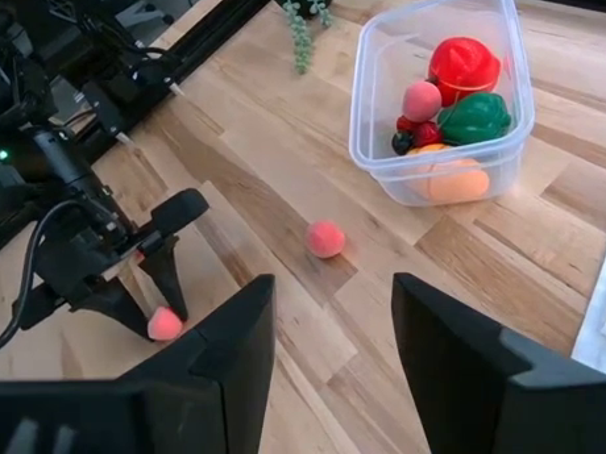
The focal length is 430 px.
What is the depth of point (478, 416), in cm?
6.5
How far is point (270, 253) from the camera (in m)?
0.409
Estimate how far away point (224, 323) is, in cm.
7.7
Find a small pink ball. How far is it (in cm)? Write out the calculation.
Pixel: (324, 236)
Edge pixels: (307, 240), (344, 240)
Apparent size = 344 - 307 = 37 px
True size ≈ 3.1 cm
Depth = focal length * true size / apparent size = 430 * 3.1 / 37 = 36.0 cm
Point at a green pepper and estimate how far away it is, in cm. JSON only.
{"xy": [473, 123], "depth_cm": 32.9}
